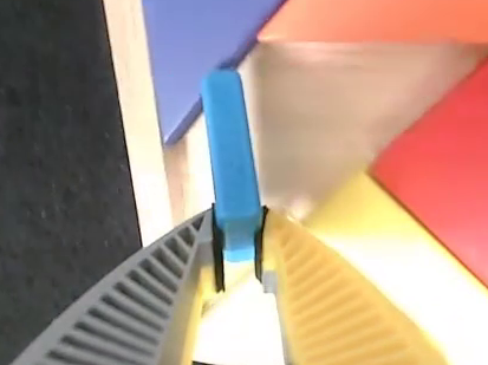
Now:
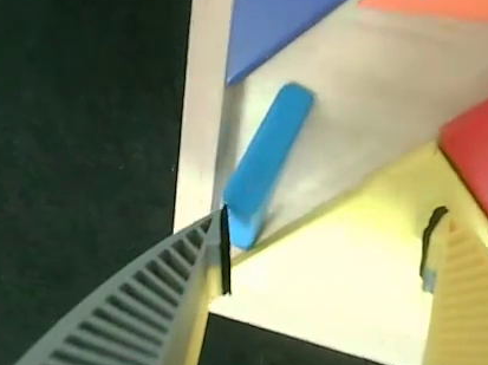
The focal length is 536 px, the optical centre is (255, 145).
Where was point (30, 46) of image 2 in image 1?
[2, 148]
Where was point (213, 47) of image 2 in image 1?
[150, 117]
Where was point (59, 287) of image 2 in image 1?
hidden
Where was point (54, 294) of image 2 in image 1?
out of view
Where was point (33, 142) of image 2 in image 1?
[26, 232]
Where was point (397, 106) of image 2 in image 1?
[329, 139]
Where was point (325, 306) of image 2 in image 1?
hidden
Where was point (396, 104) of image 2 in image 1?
[327, 137]
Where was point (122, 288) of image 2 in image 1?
on the gripper
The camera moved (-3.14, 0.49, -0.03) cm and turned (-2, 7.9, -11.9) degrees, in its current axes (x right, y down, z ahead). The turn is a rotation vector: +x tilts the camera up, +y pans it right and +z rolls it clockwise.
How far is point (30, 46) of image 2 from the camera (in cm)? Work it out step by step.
In image 1: (2, 148)
Lens distortion: small
With the camera's turn undone = (2, 148) rotated by (2, -7.9, 11.9) degrees = (-88, 64)
Parallax in x = -88 - 30 = -118 px
Pixels from centre = -88 - 255 = -343 px
Depth = (focal length × move right - pixels from centre × move ahead) / parallax = (536 × (-3.14) - (-343) × (-0.03)) / (-118) = (-1683.04 - 10.29) / (-118) = -1693.33 / (-118) = 14.4 cm
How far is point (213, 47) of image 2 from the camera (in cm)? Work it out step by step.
In image 1: (150, 117)
Lens distortion: small
With the camera's turn undone = (150, 117) rotated by (2, -7.9, 11.9) degrees = (81, 67)
Parallax in x = 81 - 213 = -132 px
Pixels from centre = 81 - 255 = -174 px
Depth = (focal length × move right - pixels from centre × move ahead) / parallax = (536 × (-3.14) - (-174) × (-0.03)) / (-132) = (-1683.04 - 5.22) / (-132) = -1688.26 / (-132) = 12.8 cm
